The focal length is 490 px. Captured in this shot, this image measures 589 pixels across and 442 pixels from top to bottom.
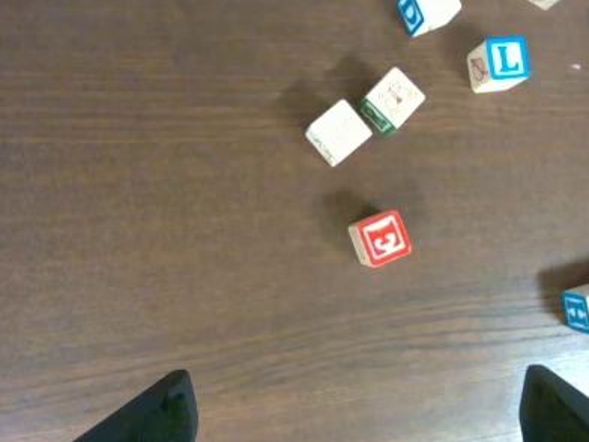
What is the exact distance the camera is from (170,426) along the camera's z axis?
0.284ft

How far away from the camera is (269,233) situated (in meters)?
0.343

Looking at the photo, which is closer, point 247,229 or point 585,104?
point 247,229

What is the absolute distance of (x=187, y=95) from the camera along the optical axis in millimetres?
341

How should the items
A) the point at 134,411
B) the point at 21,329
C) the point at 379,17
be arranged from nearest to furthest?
1. the point at 134,411
2. the point at 21,329
3. the point at 379,17

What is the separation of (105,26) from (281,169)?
14.7 centimetres

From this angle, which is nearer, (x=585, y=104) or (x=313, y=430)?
(x=313, y=430)

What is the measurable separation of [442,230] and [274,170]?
131 mm

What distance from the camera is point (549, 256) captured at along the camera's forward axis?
36.1 centimetres

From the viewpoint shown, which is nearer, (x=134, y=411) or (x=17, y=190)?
(x=134, y=411)

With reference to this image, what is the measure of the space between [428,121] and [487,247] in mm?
106

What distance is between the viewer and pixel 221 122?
34.3 centimetres

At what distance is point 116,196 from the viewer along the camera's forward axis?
33.5 centimetres

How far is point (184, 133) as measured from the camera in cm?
34.0

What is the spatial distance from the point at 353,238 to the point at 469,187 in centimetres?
10.0

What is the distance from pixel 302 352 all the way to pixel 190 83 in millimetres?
199

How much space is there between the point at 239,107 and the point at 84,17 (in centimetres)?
11.3

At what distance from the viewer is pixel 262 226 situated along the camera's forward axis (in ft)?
1.123

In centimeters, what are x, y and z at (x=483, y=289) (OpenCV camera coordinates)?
(14.3, 5.2, 35.5)

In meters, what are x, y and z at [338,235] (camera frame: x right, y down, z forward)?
(0.032, 0.010, 0.347)

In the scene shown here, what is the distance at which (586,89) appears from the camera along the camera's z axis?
14.50 inches

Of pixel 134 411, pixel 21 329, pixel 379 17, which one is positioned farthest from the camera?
pixel 379 17

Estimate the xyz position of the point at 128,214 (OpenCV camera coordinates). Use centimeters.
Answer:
(-10.6, -0.4, 33.5)
